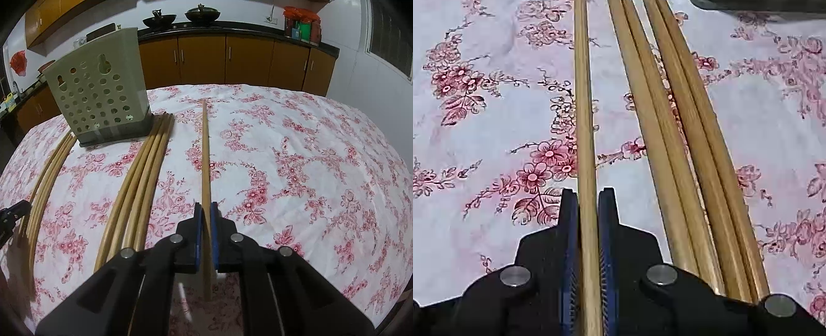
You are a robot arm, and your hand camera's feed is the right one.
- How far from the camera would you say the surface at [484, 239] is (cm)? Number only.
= 13
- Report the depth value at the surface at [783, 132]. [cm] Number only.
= 16
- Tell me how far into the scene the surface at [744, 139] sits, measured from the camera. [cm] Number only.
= 16
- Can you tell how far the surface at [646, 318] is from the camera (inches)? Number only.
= 3
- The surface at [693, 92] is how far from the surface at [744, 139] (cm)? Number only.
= 3
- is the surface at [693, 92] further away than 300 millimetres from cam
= no
